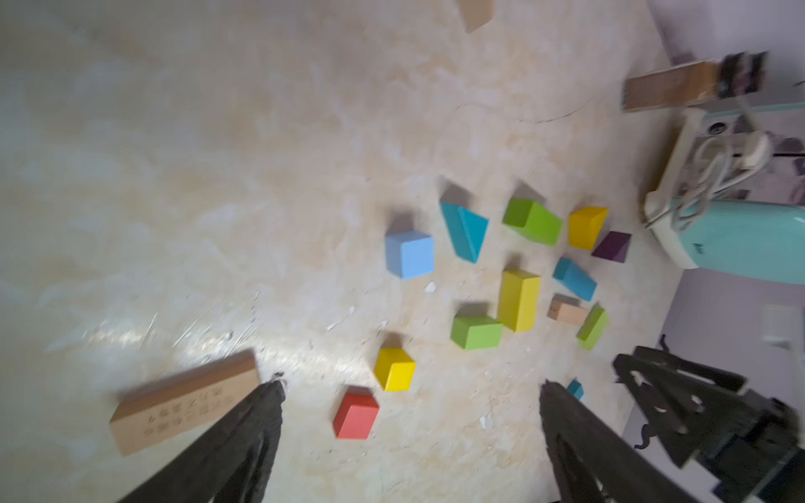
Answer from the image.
Relative to the jaws, the side-to-side position of the light-blue block at pixel (409, 247) is 4 mm to the right.
The approach-axis offset between the TCP and the light-blue block at pixel (409, 247) is 132 mm.
Compared with the fingertips, the small yellow cube at pixel (395, 365) sits off to the side by 8 mm to the left.
The z-distance from the camera to the small yellow cube at pixel (395, 365) is 241 mm.
